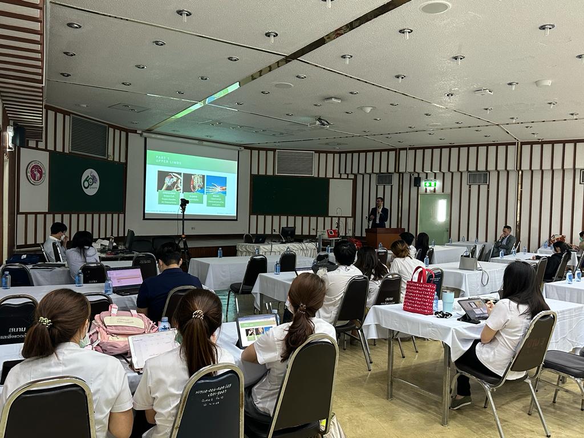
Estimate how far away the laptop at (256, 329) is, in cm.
303.9
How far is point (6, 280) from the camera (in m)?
4.773
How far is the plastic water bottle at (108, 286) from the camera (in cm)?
475.4
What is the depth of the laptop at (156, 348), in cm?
260.4
